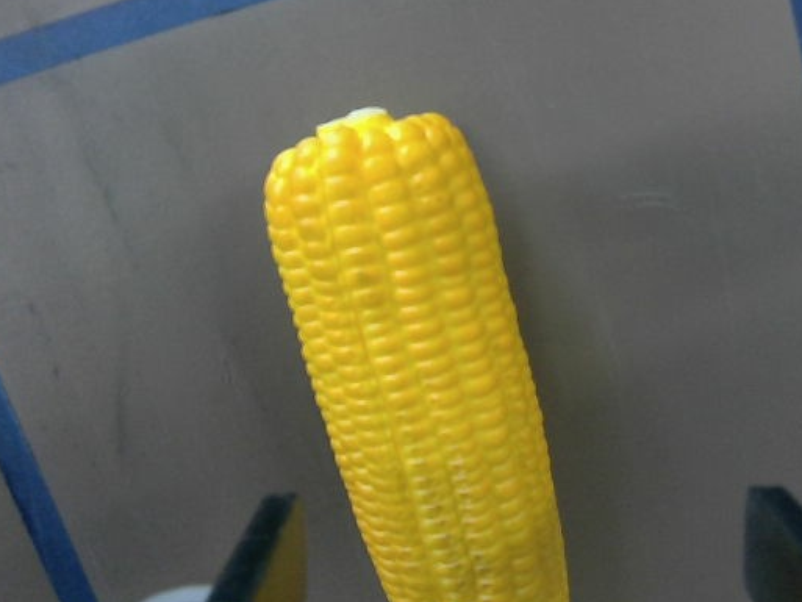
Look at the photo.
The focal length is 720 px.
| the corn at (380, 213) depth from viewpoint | 5.7 inches |
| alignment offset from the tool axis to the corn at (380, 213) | 1.1 inches left and 2.6 inches up |
